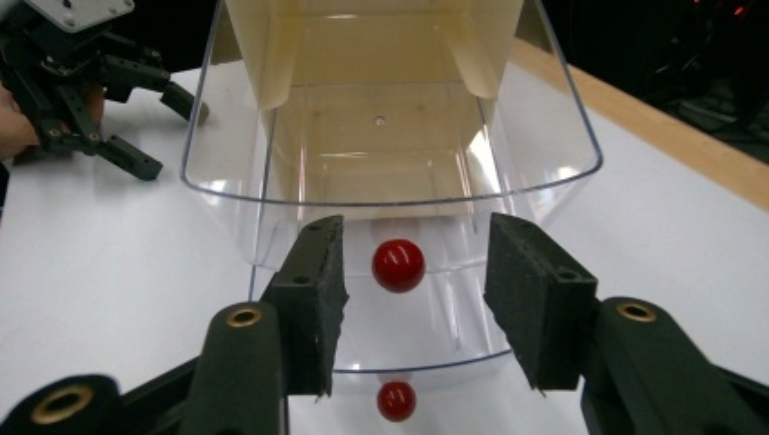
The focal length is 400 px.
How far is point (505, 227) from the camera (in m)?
0.094
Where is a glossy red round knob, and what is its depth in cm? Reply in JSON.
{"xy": [396, 397], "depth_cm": 16.5}
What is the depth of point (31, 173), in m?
0.327
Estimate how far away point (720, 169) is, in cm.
35.2
